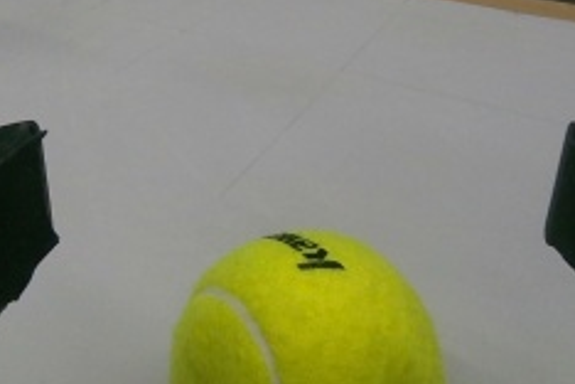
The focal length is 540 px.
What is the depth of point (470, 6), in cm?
41.3
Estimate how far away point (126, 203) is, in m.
0.229
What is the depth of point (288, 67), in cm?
33.1
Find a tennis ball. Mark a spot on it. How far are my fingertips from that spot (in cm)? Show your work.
Where the fingertips would meet: at (296, 158), depth ≈ 11.2 cm
Tennis ball: at (305, 333), depth ≈ 10.3 cm
Ahead = object depth - fingertip depth = 10.3 - 11.2 = -0.9 cm
Right of the fingertips ≈ 0.1 cm
Down from the fingertips ≈ 3.3 cm
Total distance = √(ahead² + right² + down²) = √((-0.9)² + 0.1² + 3.3²) = 3.4 cm
